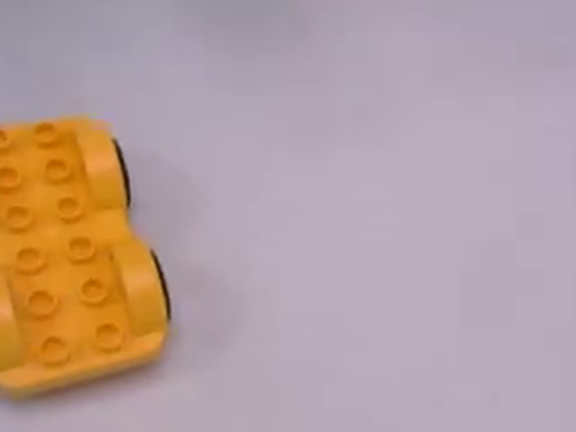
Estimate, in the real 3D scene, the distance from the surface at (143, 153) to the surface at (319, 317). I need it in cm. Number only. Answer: 9.5
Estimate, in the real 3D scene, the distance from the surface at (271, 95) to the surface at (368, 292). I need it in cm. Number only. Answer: 10.2
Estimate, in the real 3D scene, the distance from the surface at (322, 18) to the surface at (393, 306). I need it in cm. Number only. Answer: 15.8
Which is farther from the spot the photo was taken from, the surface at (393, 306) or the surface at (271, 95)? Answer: surface at (271, 95)
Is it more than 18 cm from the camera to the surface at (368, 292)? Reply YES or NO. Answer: YES
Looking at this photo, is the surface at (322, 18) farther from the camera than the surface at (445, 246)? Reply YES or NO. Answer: YES
